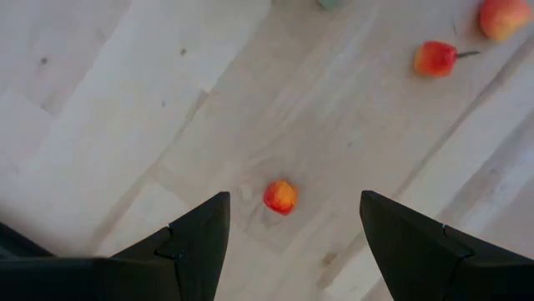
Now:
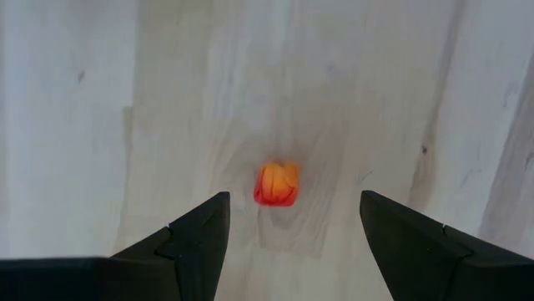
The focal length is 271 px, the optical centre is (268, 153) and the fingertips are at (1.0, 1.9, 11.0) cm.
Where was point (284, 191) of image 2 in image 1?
[287, 204]
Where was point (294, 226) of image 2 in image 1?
[275, 227]
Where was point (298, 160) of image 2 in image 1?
[301, 187]
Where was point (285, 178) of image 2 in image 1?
[291, 196]
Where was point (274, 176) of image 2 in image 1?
[286, 193]
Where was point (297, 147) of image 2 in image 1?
[303, 179]
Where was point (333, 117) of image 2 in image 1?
[335, 172]
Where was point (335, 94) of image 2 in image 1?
[344, 160]
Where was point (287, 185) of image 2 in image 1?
[290, 201]
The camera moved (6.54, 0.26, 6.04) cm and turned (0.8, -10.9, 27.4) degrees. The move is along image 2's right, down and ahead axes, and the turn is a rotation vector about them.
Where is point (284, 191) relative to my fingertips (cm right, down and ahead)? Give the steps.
Match in image 1: (287, 204)
Lens distortion: small
Without the rotation = (287, 204) rotated by (-0.8, 10.9, -27.4) degrees = (362, 182)
Disparity in x = 362 − 284 = 78 px
Pixels from centre = 362 − 268 = 94 px
Depth = (focal length × move right − pixels from centre × move ahead) ÷ disparity = (271 × 6.54 − 94 × 6.04) ÷ 78 = (1772.34 − 567.76) ÷ 78 = 1204.58 ÷ 78 = 15.4 cm
Right of the camera = (x − centre x) × depth ÷ focal length = (284 − 268) × 15.4 ÷ 271 = 0.9 cm
Down from the camera = (y − centre y) × depth ÷ focal length = (191 − 153) × 15.4 ÷ 271 = 2.2 cm
From the fingertips = (right, down, depth) − fingertips = (0.9, 2.2, 15.4) − (1.0, 1.9, 11.0) = (-0.1, 0.3, 4.4) cm
Is that point where the fingertips would close? no
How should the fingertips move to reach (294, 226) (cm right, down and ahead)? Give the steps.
Match in image 1: (275, 227)
Lens distortion: small
Without the rotation = (275, 227) rotated by (-0.8, 10.9, -27.4) degrees = (362, 209)
Disparity in x = 362 − 294 = 68 px
Pixels from centre = 362 − 268 = 94 px
Depth = (focal length × move right − pixels from centre × move ahead) ÷ disparity = (271 × 6.54 − 94 × 6.04) ÷ 68 = (1772.34 − 567.76) ÷ 68 = 1204.58 ÷ 68 = 17.7 cm
Right of the camera = (x − centre x) × depth ÷ focal length = (294 − 268) × 17.7 ÷ 271 = 1.7 cm
Down from the camera = (y − centre y) × depth ÷ focal length = (226 − 153) × 17.7 ÷ 271 = 4.8 cm
From the fingertips = (right, down, depth) − fingertips = (1.7, 4.8, 17.7) − (1.0, 1.9, 11.0) = (0.7, 2.9, 6.7) cm
Is that point where the fingertips would close? no
